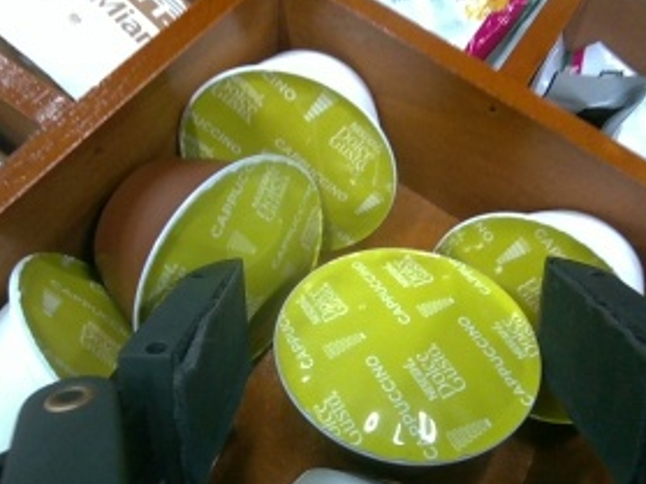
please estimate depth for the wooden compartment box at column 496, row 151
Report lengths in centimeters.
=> 12.5
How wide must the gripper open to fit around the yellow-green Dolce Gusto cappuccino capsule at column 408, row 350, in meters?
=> 0.047
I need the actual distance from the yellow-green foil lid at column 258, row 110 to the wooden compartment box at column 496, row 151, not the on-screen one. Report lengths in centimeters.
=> 5.9
